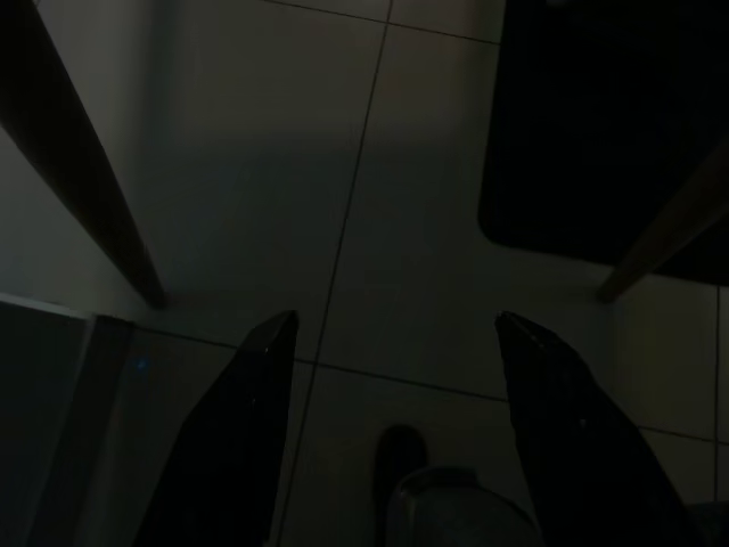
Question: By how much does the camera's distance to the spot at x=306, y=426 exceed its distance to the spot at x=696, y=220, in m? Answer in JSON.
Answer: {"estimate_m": 0.186}

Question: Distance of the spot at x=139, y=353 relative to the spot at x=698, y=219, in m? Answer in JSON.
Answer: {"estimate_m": 0.701}

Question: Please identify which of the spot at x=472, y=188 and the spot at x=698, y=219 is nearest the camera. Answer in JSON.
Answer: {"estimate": "spot at x=698, y=219"}

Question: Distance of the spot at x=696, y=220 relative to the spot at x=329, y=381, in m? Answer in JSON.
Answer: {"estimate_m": 0.477}

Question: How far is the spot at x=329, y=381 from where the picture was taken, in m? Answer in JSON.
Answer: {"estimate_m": 0.651}

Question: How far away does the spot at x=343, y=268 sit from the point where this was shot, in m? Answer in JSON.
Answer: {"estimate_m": 0.689}

